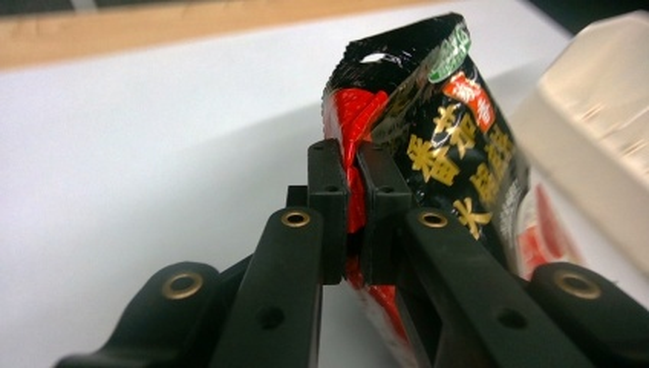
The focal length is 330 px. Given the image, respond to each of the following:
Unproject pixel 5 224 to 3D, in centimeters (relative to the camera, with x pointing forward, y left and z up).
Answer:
(15.2, 14.7, -1.8)

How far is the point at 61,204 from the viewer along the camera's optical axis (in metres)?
0.163

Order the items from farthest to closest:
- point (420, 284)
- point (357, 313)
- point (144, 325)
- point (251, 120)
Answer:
point (251, 120)
point (357, 313)
point (420, 284)
point (144, 325)

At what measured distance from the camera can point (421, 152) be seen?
0.120 meters

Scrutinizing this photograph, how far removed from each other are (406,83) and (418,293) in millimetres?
68

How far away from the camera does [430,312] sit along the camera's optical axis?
0.238 ft

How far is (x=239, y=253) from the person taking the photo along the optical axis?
17.5 centimetres

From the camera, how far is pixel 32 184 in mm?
165

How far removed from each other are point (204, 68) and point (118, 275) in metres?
0.155

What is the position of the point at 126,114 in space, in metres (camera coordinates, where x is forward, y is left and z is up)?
(0.202, 0.121, 0.043)

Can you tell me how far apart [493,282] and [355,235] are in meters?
0.042

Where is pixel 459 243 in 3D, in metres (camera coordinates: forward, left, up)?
(0.067, -0.027, -0.012)

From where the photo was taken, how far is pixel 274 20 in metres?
0.310

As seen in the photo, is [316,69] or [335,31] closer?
[316,69]

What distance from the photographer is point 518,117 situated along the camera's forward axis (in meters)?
0.276

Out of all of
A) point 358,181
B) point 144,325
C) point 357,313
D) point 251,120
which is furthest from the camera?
point 251,120

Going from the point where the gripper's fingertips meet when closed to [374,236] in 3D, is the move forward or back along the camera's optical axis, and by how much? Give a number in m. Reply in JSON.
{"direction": "back", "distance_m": 0.025}

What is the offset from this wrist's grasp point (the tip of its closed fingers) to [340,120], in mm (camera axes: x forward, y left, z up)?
(1, -1, 16)

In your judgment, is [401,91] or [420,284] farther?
[401,91]

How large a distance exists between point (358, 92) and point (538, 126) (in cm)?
22.2

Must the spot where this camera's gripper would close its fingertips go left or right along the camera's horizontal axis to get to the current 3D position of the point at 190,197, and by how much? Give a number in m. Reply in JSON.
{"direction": "left", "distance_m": 0.079}

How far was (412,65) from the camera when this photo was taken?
11.3cm

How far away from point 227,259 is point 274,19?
239 millimetres

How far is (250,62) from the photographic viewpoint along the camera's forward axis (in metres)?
0.259

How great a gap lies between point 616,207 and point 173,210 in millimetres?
300

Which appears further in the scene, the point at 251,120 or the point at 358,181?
the point at 251,120

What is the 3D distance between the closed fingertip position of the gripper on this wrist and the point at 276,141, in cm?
12.3
